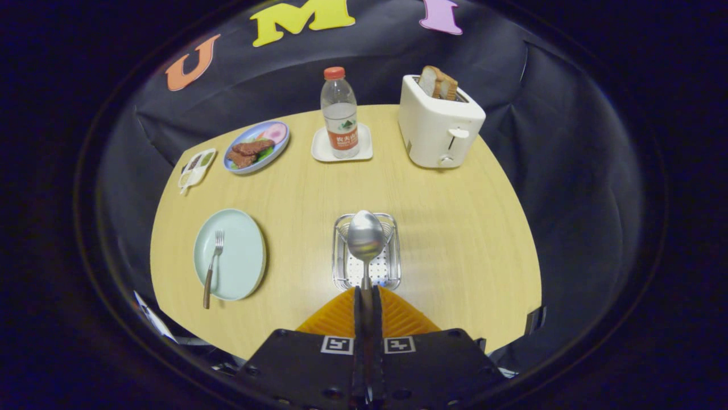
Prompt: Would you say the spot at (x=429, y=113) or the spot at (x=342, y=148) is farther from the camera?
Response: The spot at (x=342, y=148), it's more distant.

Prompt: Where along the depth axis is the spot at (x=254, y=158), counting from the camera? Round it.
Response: The depth is 38 cm.

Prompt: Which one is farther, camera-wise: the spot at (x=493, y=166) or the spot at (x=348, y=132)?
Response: My answer is the spot at (x=493, y=166).

